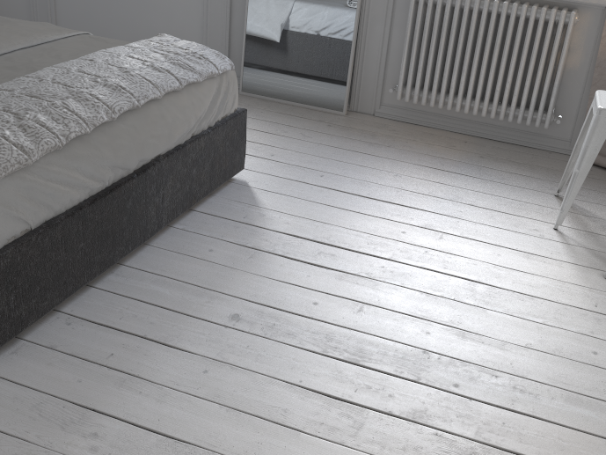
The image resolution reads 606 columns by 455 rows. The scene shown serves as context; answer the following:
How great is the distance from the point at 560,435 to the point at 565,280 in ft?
3.05

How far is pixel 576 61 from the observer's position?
404cm

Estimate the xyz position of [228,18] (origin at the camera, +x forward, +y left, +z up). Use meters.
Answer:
(4.65, 0.44, 1.22)

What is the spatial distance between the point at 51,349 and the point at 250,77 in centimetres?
270

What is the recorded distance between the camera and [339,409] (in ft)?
6.98

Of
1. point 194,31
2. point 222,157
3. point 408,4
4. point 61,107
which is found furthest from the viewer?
point 194,31

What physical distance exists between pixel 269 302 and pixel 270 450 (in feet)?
2.34

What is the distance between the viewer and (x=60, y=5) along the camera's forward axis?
5.08 metres

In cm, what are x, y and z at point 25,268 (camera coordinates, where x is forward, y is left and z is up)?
(222, 79, -12)

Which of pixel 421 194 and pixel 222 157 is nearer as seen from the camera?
pixel 222 157

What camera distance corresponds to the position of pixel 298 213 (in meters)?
3.25

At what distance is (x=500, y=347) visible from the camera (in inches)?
97.0

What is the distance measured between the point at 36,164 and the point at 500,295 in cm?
161

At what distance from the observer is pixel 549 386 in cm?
229

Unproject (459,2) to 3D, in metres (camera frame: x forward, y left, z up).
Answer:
(4.02, -0.80, 1.15)

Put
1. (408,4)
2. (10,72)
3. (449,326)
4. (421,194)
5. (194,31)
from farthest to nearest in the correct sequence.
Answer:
(194,31)
(408,4)
(421,194)
(10,72)
(449,326)

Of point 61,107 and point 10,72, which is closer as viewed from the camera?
point 61,107

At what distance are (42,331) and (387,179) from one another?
6.07 feet

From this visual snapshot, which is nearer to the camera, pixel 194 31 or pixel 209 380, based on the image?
pixel 209 380

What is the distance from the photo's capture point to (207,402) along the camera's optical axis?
2.11 meters

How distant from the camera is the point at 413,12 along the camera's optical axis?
4165mm

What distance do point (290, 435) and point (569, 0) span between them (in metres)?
2.82

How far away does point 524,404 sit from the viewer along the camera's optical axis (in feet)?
7.25
